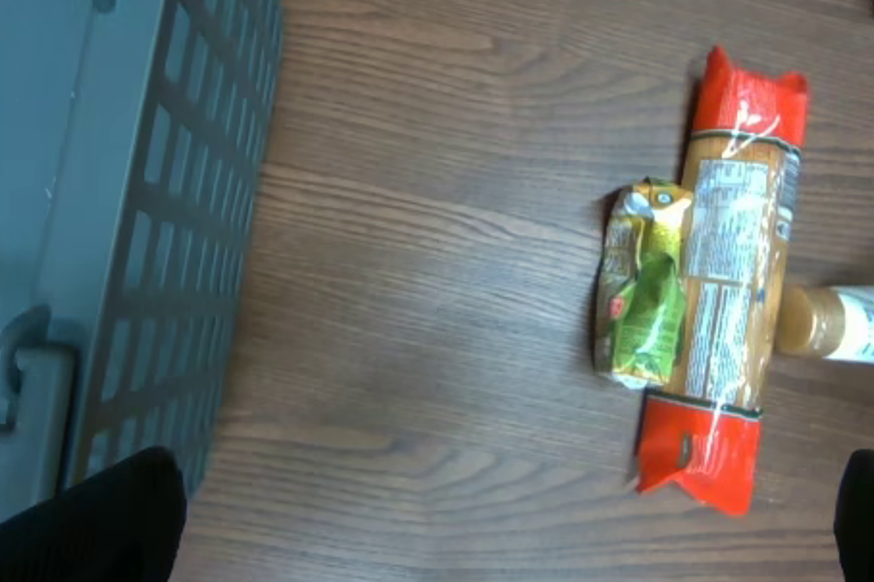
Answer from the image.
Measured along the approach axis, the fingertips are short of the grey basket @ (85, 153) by 4.1 in.
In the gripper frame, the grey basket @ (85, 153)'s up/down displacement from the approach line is 0.9 in up.
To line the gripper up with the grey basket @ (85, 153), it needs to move 4.7 in left.
